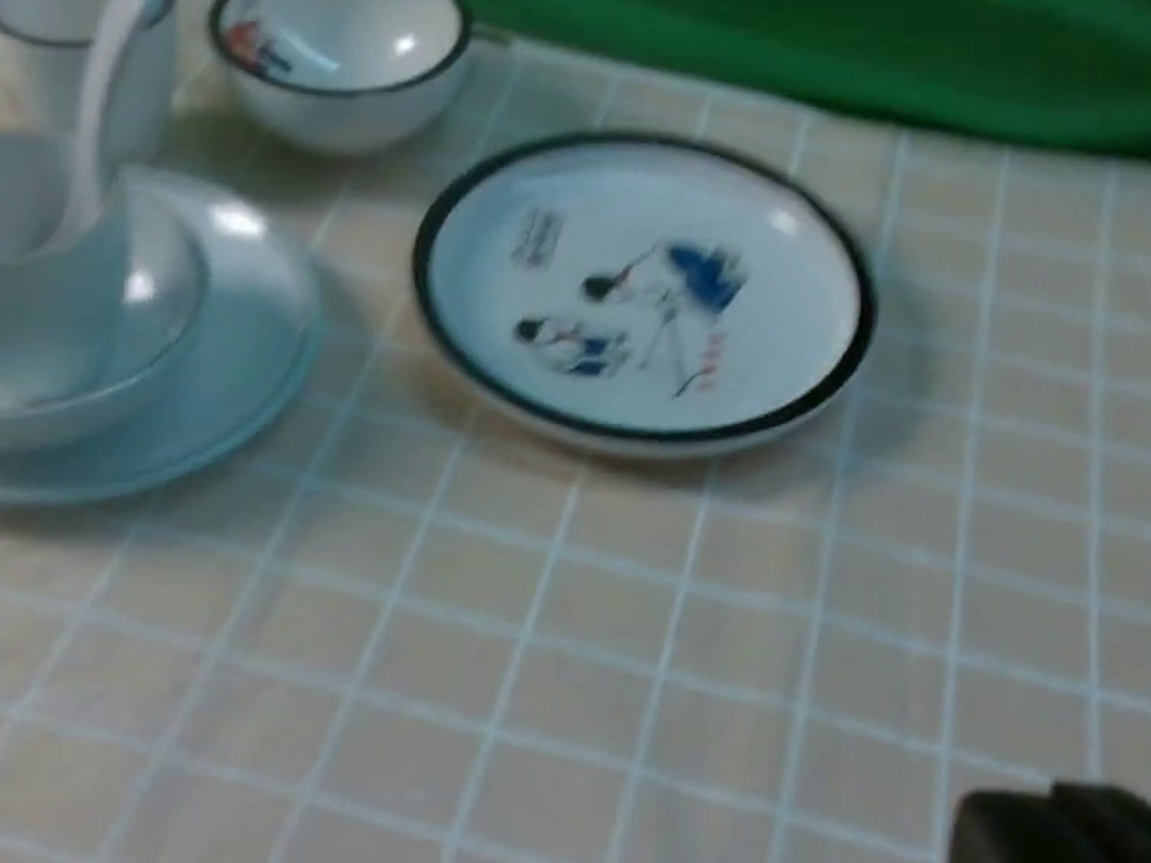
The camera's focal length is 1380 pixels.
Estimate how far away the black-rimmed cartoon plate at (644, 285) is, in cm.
55.0
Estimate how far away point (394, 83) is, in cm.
62.3
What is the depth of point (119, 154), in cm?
58.3
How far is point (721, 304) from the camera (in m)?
0.574
